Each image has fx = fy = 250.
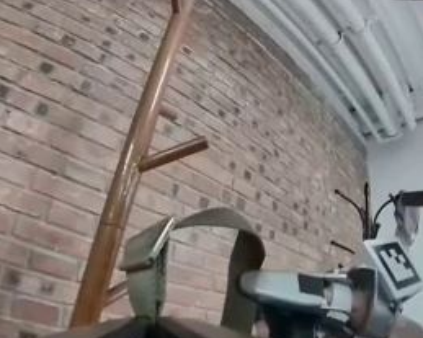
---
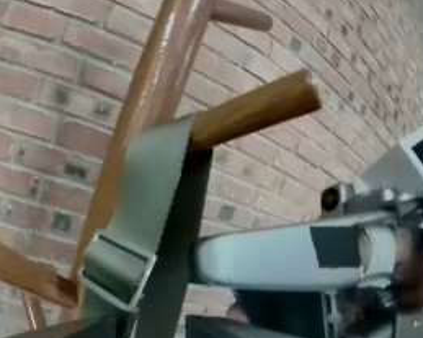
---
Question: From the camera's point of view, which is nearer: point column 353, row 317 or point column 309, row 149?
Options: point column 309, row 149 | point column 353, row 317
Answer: point column 353, row 317

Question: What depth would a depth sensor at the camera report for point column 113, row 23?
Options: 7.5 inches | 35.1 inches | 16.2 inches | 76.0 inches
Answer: 16.2 inches

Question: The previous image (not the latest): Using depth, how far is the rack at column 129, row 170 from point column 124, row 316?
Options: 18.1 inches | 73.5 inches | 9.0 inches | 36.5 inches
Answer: 18.1 inches

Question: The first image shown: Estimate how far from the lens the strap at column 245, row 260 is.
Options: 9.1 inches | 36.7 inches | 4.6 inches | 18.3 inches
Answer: 9.1 inches

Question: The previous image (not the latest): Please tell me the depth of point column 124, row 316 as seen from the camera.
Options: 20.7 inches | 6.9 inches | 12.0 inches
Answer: 20.7 inches

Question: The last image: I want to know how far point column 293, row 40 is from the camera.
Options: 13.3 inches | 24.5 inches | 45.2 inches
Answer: 24.5 inches

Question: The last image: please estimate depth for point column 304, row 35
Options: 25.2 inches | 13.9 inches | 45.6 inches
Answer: 25.2 inches

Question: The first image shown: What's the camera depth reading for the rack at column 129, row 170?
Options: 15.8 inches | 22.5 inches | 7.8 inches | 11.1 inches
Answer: 11.1 inches

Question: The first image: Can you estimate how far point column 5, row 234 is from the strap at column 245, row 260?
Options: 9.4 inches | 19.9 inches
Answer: 19.9 inches

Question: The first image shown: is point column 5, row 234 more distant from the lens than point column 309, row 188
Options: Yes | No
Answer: No

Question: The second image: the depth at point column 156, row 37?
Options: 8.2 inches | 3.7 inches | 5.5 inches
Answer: 5.5 inches

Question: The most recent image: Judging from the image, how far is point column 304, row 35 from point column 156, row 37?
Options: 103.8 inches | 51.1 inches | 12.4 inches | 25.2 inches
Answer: 25.2 inches

